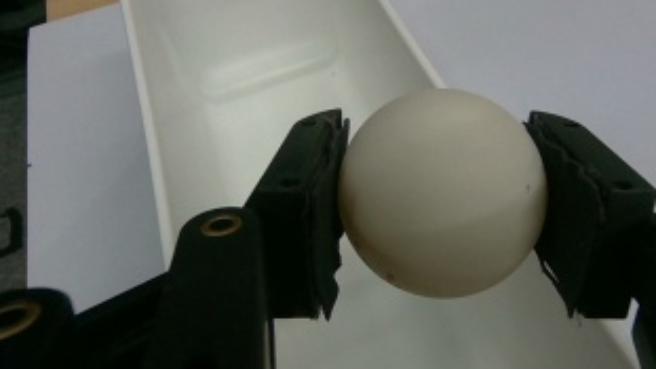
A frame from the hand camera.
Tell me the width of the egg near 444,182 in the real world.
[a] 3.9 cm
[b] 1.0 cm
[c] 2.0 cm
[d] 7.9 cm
[a]
